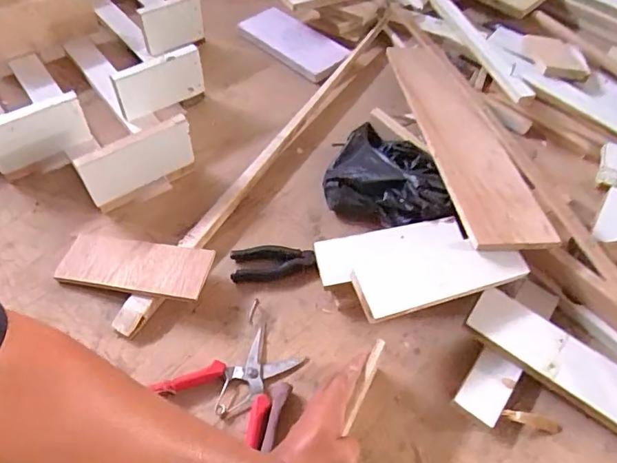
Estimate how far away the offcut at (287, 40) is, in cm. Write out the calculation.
Opposite edges: (253, 15), (335, 69)
True size ≈ 18.8 cm
Size in the image = √((335 − 253)² + (69 − 15)²) = 98 px
Focal length ≈ 480 px
Distance from the camera = focal length × true size / size in the image = 480 × 18.8 / 98 = 92.1 cm
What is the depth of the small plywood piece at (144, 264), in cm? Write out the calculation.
Opposite edges: (63, 257), (207, 276)
True size ≈ 18.5 cm
Size in the image = √((207 − 63)² + (276 − 257)²) = 145 px
Distance from the camera = focal length × true size / size in the image = 480 × 18.5 / 145 = 61.2 cm
